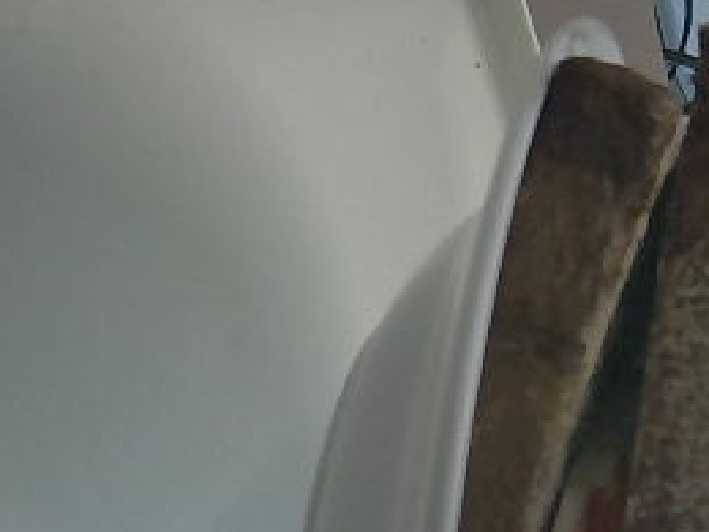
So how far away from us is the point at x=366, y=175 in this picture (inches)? 12.0 in
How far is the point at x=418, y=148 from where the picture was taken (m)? 0.326 m
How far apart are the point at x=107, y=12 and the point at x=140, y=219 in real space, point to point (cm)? 4.0 cm
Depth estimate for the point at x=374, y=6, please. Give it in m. 0.303 m
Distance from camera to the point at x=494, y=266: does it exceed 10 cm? yes
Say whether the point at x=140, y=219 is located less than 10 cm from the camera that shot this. no
